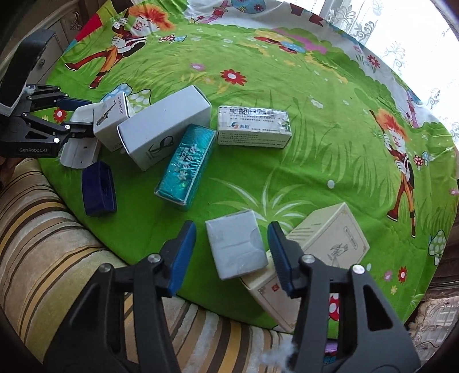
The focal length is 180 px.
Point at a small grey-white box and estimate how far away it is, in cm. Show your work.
Location: (237, 244)
Opposite edges: (211, 252), (262, 238)
Size in the image = √((262 - 211)² + (252 - 238)²) = 53 px
Actual size ≈ 3.3 cm
Distance from the camera = focal length · actual size / size in the image = 180 · 3.3 / 53 = 11.2 cm
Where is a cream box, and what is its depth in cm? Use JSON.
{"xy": [327, 241], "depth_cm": 10.6}
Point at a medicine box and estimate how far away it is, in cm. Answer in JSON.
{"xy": [252, 126], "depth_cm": 16.1}
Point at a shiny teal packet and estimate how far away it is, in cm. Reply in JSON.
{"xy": [186, 166], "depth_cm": 13.4}
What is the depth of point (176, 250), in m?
0.08
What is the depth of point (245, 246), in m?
0.11
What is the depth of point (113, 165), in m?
0.16
